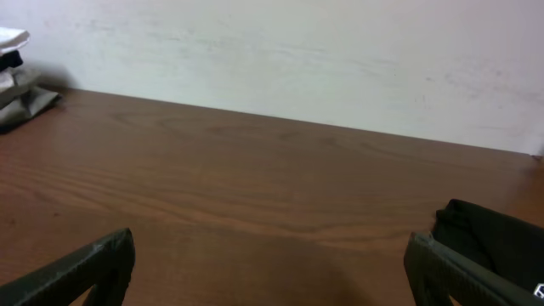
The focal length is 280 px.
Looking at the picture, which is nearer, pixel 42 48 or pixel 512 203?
pixel 512 203

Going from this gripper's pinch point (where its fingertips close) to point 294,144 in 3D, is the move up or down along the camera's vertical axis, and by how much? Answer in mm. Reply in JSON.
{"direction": "up", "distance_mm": 48}

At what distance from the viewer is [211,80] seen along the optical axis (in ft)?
1.952

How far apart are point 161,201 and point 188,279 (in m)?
0.120

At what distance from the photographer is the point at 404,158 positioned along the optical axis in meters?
0.522

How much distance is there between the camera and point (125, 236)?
9.1cm

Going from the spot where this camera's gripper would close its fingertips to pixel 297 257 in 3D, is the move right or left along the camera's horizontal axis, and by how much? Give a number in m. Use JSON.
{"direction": "right", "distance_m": 0.031}

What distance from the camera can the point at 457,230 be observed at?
1.099 ft

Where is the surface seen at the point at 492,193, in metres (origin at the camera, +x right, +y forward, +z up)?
(0.370, 0.453, -0.069)

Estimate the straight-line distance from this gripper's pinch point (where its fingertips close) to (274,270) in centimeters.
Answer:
20.6

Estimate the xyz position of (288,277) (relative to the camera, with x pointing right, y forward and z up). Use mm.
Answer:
(19, 277, -127)

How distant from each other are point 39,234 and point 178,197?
0.145 m

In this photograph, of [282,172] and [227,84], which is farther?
[227,84]

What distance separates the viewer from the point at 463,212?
14.00 inches

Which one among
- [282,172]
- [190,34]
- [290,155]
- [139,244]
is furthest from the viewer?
[190,34]

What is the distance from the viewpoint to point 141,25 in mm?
553

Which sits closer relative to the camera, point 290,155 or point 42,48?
point 290,155

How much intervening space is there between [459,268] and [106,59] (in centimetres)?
70.1

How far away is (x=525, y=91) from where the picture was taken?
543 millimetres

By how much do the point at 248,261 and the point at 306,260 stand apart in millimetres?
62

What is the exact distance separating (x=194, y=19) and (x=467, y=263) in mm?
584

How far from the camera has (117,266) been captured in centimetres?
8.6

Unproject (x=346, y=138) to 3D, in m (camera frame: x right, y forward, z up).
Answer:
(0.158, 0.567, 0.026)

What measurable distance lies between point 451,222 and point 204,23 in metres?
0.533

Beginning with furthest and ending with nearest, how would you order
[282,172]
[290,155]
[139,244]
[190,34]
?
[190,34], [290,155], [282,172], [139,244]

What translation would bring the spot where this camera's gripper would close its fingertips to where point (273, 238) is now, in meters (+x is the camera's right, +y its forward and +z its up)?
(0.005, 0.224, -0.065)

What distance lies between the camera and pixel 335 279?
0.281m
